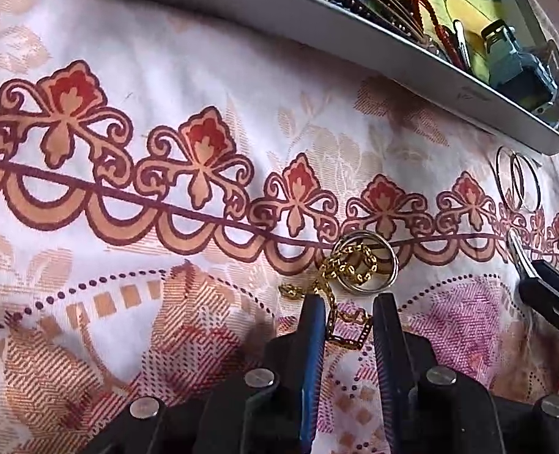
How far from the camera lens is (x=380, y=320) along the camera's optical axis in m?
0.11

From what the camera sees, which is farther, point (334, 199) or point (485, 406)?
point (334, 199)

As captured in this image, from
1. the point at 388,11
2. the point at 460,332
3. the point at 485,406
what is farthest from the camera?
the point at 388,11

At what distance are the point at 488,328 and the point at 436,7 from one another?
21.7cm

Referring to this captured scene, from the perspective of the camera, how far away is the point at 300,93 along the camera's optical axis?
159 millimetres

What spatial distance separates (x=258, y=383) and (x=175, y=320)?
0.04 metres

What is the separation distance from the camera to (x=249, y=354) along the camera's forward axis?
0.379ft

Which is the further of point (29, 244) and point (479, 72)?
point (479, 72)

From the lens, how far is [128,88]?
0.11 meters

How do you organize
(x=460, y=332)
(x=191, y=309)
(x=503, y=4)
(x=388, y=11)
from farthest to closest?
(x=503, y=4) → (x=388, y=11) → (x=460, y=332) → (x=191, y=309)

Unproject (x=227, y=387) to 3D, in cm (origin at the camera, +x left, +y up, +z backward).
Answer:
(1.3, -3.6, -7.8)

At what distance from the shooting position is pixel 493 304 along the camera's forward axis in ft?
0.52

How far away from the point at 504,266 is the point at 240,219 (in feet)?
0.47

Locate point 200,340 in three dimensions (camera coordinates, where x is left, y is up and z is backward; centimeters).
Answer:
(2.4, -3.3, -10.6)

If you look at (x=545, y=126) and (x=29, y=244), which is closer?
(x=29, y=244)

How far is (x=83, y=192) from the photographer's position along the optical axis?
0.09 meters

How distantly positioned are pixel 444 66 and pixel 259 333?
134mm

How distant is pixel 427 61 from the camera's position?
0.14 m

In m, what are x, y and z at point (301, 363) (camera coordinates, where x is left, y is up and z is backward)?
(-0.004, -0.033, -0.087)

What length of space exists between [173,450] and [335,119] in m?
0.15

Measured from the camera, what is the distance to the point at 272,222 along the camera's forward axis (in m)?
0.14

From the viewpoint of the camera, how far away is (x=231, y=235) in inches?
5.02

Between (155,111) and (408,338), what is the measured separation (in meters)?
0.10
